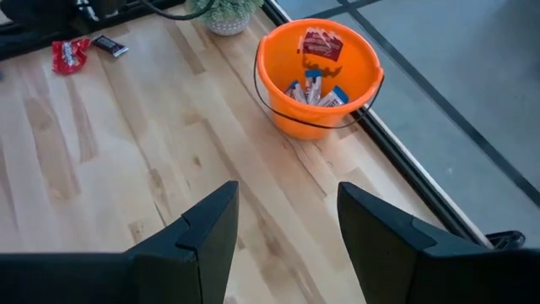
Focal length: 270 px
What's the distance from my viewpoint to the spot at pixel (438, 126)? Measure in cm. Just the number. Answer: 151.9
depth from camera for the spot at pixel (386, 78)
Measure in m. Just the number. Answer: 1.656
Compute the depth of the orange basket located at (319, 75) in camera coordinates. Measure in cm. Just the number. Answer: 45.8
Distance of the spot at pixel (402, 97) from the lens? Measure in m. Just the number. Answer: 1.597
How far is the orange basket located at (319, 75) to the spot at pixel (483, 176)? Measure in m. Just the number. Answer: 1.401
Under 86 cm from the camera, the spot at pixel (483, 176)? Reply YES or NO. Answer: NO.
